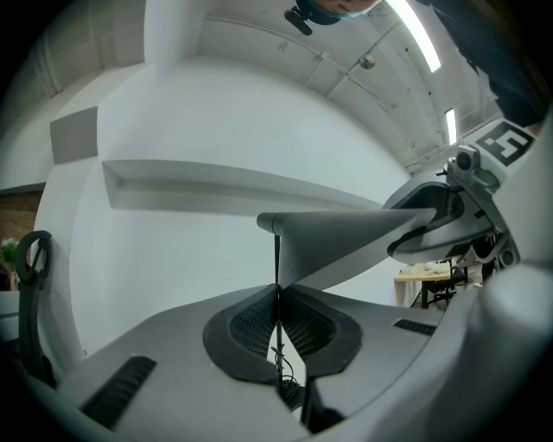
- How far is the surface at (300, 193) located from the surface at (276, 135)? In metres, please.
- About 0.361 metres.
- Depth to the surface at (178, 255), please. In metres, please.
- About 0.449 metres.
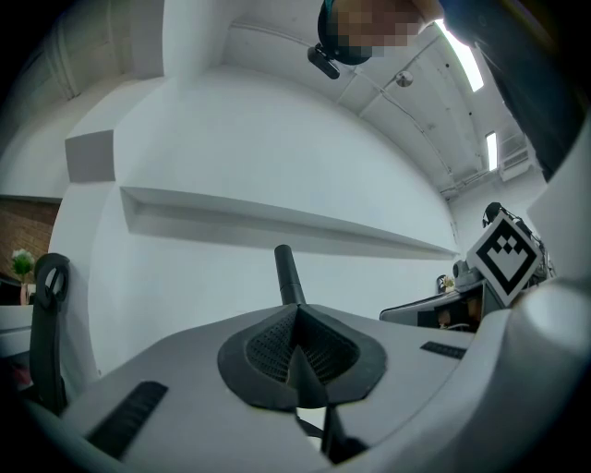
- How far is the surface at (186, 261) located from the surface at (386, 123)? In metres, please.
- About 2.418 metres.
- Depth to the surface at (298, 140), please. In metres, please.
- About 0.753 metres.
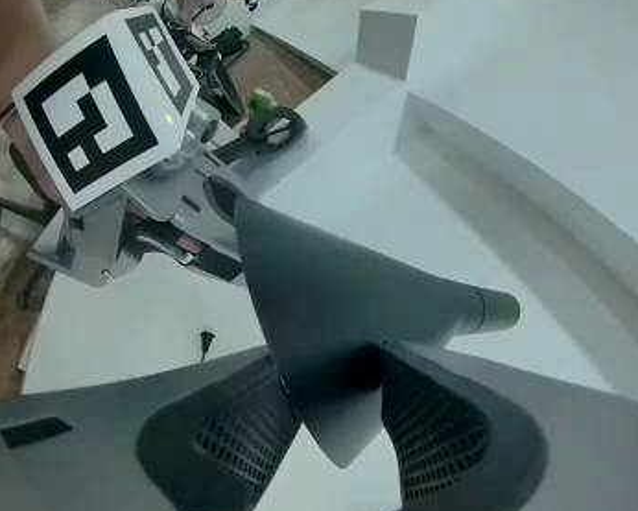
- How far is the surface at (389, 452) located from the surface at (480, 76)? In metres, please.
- About 0.959 metres.
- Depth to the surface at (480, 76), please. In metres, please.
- About 0.587 metres.
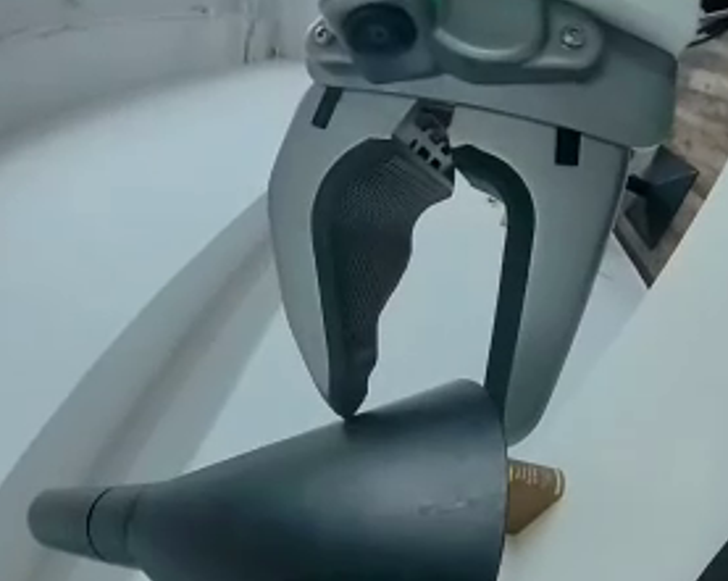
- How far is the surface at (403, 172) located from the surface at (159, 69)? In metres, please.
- About 3.277 metres.
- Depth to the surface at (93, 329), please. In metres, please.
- About 0.597 metres.
